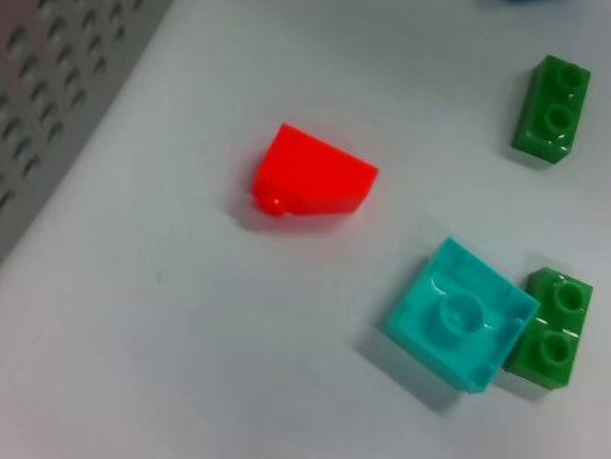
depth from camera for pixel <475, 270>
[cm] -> The camera is 21.3 centimeters from pixel <475, 270>.
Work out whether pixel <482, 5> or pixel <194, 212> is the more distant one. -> The more distant is pixel <482, 5>.
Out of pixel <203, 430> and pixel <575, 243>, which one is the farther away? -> It would be pixel <575, 243>.
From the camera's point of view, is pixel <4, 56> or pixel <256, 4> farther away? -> Pixel <256, 4>, I'd say.
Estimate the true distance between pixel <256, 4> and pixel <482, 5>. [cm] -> The distance is about 7.8 centimeters.
